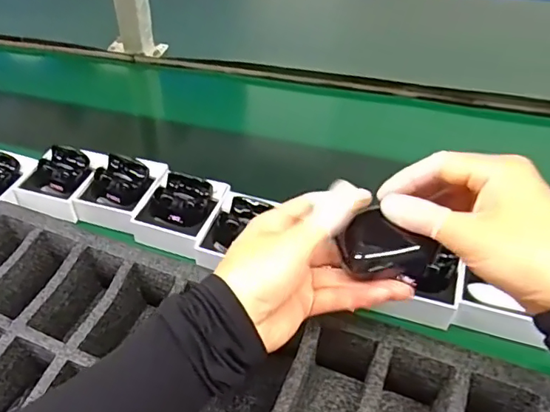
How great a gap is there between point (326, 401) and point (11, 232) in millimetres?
323

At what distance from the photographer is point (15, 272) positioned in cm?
40.6

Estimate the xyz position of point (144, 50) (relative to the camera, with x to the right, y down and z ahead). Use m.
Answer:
(-0.221, -0.257, 0.845)

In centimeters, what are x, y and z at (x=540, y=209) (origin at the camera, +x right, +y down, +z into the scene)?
(13.1, 0.4, 28.4)

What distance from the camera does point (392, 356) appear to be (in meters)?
0.364

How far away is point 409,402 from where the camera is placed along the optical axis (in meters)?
0.395

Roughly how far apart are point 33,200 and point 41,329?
24.4 cm

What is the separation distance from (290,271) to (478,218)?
10.5 cm

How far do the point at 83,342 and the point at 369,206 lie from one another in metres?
0.225

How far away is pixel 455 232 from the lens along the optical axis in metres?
0.304

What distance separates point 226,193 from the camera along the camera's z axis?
1.841 ft

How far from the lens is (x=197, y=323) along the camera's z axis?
266 millimetres

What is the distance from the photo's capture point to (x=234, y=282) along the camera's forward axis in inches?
11.17

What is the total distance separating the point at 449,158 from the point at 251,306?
15.0 cm

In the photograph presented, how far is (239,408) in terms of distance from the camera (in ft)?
1.270

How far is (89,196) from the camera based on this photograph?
0.568 metres

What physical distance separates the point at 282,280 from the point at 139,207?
29.8cm

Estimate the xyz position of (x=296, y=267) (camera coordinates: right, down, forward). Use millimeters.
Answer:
(10, 36, 294)
